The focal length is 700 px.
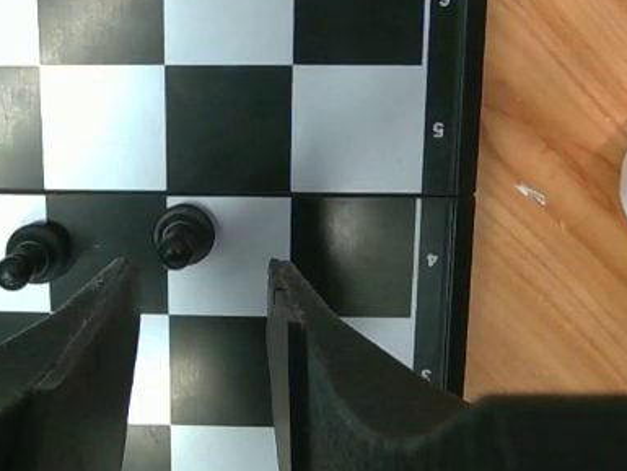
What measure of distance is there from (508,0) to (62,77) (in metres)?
0.12

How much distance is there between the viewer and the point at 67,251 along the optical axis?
175 mm

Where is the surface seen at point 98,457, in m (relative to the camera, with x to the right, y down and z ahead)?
(-0.032, 0.032, 0.102)

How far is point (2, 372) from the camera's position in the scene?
0.08m

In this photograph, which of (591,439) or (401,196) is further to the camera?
(401,196)

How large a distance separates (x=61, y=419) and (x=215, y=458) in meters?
0.12

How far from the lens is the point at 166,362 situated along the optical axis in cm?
18.5

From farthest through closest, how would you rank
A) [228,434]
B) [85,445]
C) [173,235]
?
[228,434] > [173,235] > [85,445]

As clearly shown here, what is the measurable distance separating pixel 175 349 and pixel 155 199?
41 millimetres

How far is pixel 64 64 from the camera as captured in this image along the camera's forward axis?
165mm

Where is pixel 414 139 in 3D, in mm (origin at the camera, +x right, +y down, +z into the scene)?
(24, -24, 176)

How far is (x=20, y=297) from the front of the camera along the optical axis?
0.18m

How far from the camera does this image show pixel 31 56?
0.16 metres

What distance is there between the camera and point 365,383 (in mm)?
83

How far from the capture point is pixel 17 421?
6.5 cm

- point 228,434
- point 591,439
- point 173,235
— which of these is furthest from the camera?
point 228,434

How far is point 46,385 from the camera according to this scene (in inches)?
3.09

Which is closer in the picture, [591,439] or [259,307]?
[591,439]

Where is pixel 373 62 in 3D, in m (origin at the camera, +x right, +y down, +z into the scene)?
(0.014, -0.042, 0.170)

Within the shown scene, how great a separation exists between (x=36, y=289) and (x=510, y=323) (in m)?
0.13

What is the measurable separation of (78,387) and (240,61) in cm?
10.2

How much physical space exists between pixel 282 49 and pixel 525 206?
0.08 m
